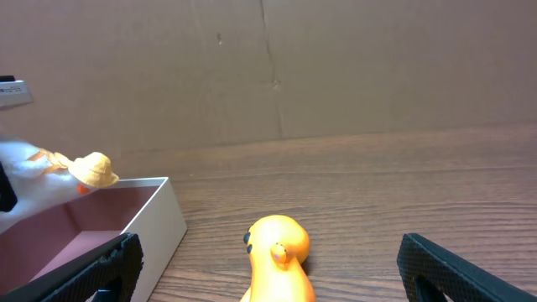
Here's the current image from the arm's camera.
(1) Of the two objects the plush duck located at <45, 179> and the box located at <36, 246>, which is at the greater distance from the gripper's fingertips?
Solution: box
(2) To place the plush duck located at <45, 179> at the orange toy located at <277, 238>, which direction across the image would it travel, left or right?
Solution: right
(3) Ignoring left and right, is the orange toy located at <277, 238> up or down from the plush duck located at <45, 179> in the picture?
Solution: down
